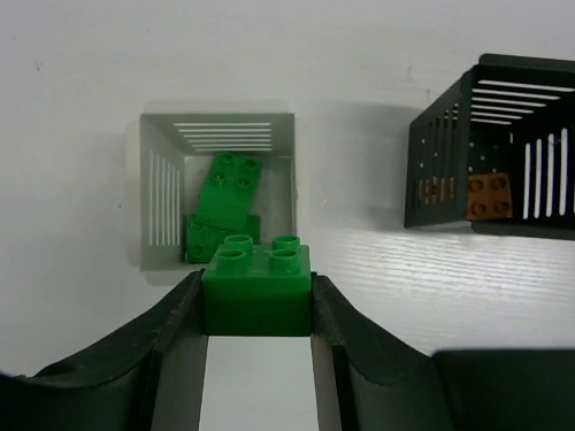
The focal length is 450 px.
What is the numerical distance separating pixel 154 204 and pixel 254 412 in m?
0.16

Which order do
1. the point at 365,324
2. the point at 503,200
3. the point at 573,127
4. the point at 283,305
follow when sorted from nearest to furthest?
the point at 365,324 < the point at 283,305 < the point at 573,127 < the point at 503,200

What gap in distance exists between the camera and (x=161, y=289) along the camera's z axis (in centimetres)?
31.0

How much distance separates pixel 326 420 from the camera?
0.319 ft

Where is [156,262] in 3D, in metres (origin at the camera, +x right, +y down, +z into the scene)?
(-0.068, 0.025, 0.233)

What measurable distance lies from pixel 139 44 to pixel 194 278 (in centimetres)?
24.8

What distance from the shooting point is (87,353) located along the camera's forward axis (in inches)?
3.22

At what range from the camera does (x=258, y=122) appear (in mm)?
229

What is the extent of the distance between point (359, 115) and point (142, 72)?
0.16 meters

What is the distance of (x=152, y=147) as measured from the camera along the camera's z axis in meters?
0.23

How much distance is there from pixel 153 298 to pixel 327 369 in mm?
239

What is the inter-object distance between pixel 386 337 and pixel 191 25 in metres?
0.30

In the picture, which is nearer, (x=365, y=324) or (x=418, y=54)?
(x=365, y=324)

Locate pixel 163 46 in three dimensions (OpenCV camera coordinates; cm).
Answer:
(-8.9, -12.1, 32.3)

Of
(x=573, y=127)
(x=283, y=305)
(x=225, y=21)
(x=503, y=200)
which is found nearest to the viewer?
(x=283, y=305)

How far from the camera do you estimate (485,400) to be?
0.104ft

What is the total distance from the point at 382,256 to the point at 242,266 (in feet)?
0.65

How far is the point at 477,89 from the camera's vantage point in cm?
24.5

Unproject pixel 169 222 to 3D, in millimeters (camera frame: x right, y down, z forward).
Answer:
(-71, 4, 268)

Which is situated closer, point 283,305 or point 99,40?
point 283,305

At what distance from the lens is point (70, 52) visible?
1.054 ft

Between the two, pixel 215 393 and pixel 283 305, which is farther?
pixel 215 393

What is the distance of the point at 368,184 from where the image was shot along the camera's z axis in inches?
12.56
